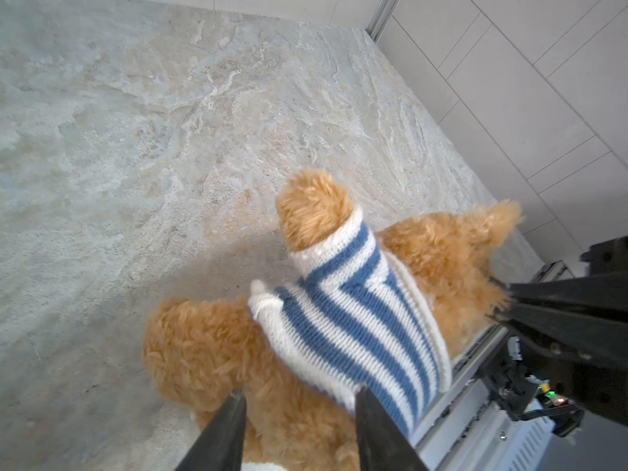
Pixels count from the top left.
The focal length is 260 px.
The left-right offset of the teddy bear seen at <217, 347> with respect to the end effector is 4.2 cm to the left.
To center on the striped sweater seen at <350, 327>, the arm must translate right.
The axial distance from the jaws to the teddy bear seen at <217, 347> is 4.3 cm.
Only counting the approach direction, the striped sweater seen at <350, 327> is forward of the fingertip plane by 3.0 cm.
